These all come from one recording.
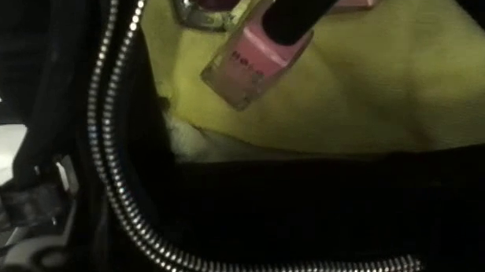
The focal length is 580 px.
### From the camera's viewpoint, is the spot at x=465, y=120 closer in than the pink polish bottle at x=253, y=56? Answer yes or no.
No

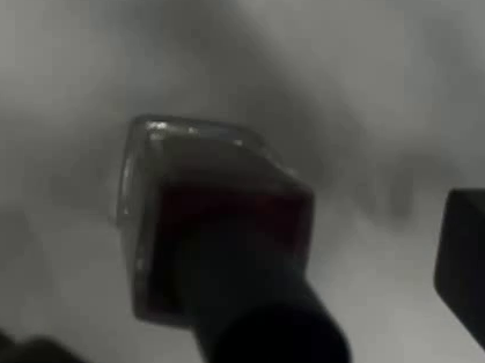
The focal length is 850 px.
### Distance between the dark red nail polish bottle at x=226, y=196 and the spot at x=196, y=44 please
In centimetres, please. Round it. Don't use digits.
Five centimetres

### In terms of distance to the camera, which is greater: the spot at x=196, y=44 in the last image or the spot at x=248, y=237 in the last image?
The spot at x=196, y=44 in the last image

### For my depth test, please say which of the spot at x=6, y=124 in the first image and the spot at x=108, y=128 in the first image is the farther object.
The spot at x=6, y=124 in the first image

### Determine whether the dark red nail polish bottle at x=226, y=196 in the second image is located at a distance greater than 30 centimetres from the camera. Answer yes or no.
No

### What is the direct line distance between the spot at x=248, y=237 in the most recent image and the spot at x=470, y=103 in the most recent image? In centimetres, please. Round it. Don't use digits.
Eight centimetres

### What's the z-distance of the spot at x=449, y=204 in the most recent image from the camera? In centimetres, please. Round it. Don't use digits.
Seventeen centimetres

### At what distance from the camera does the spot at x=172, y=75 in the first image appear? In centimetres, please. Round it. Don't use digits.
Twenty-seven centimetres

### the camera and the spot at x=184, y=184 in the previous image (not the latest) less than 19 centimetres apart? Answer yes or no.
No

